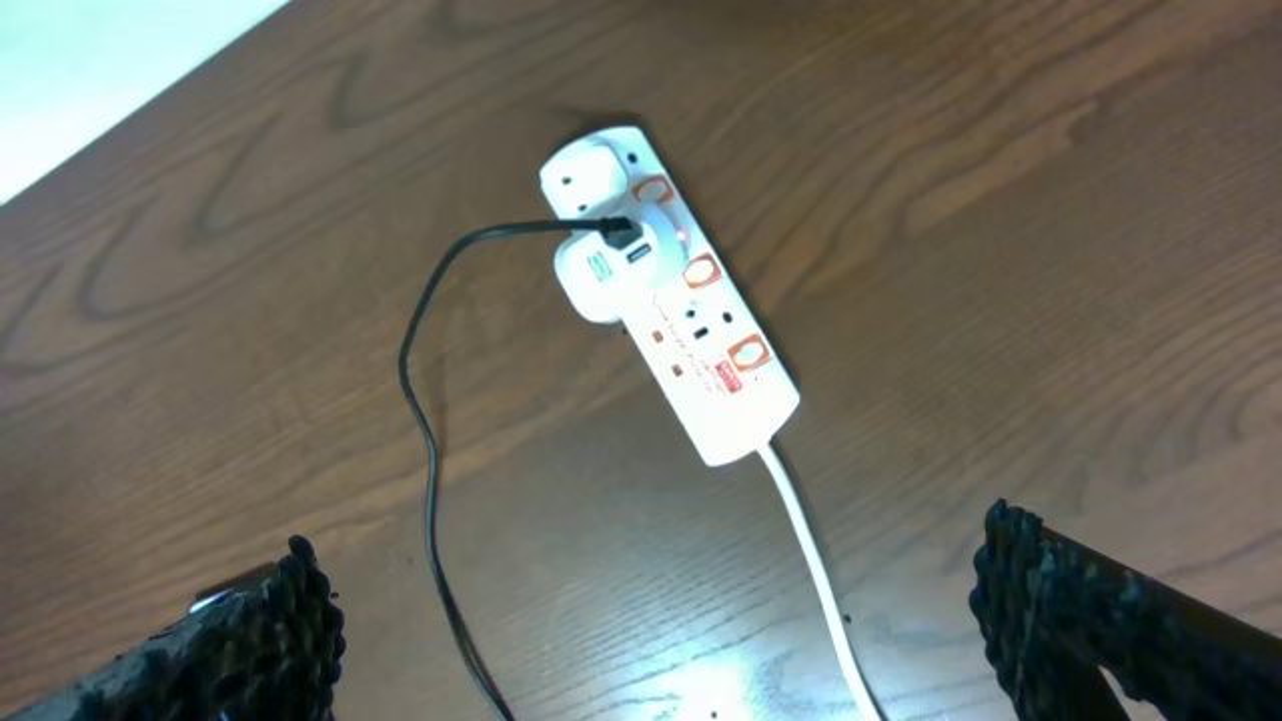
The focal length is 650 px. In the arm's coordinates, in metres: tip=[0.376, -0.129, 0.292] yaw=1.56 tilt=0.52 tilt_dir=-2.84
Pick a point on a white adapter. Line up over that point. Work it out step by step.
White adapter: pixel (652, 283)
Where the gripper would land: (722, 452)
Gap right in the image ≈ -0.036 m
Gap up in the image ≈ 0.092 m
Image right, in the arm's axes = (cos(yaw), sin(yaw)) = (cos(1.56), sin(1.56)) = (0.011, 1.000)
Image up, in the arm's axes = (-sin(yaw), cos(yaw)) = (-1.000, 0.011)
Move = gap right × image right + gap up × image up = -0.036 × (0.011, 1.000) + 0.092 × (-1.000, 0.011) = (-0.092, -0.035) m
Target = tip + move = (0.376, -0.129) + (-0.092, -0.035) = (0.284, -0.164) m
Distance to move = √((-0.092)² + (-0.035)²) = 0.098 m
Lined up to begin with (within 0.02 m)? 0.098 ≥ 0.02, so no
